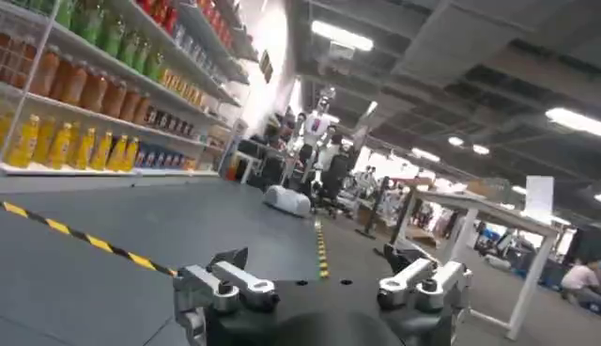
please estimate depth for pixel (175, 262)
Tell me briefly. I'd say 4.1 ft.
